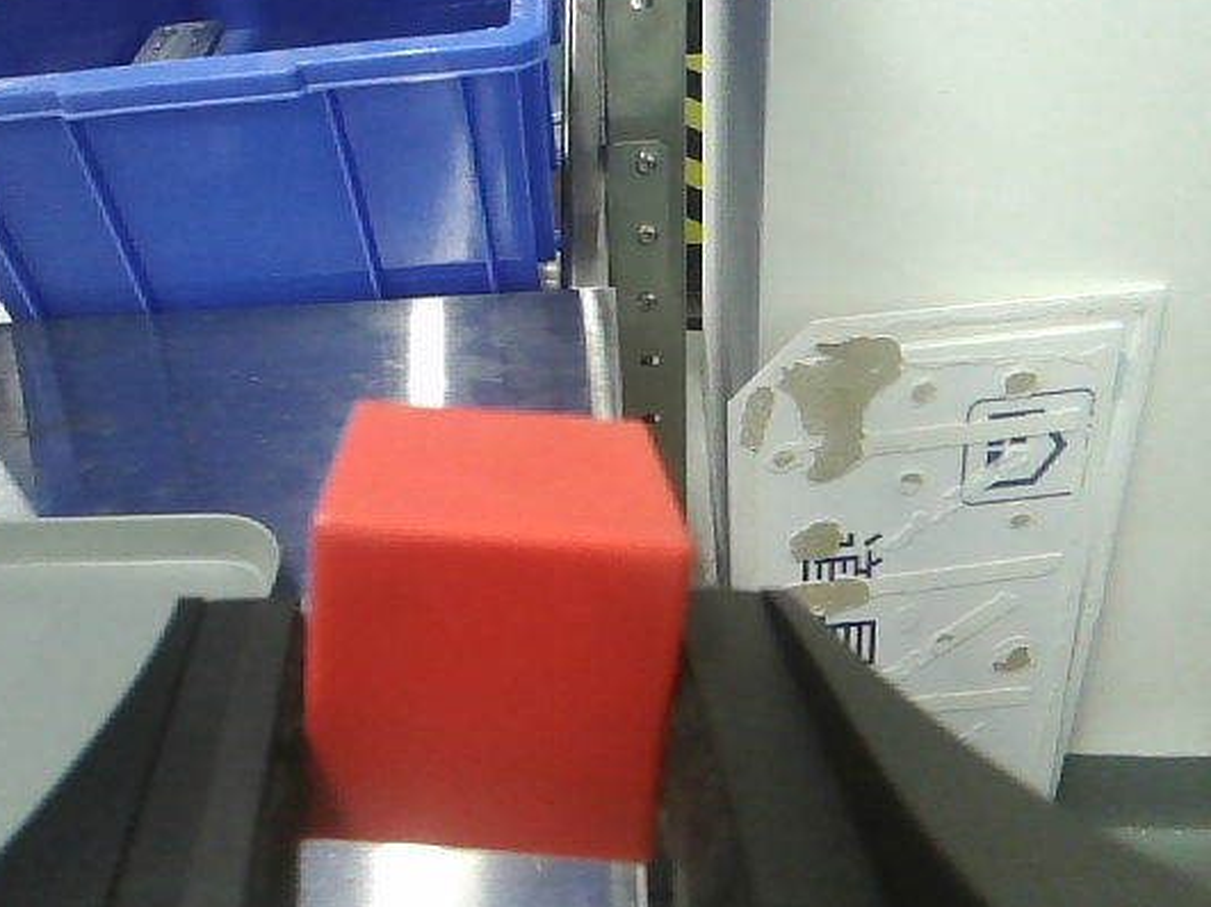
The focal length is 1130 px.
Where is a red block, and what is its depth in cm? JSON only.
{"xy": [498, 598], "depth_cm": 9.7}
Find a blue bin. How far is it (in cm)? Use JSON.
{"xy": [356, 146], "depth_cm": 56.6}
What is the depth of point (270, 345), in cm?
58.0
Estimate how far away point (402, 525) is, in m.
0.094
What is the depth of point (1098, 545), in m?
0.920
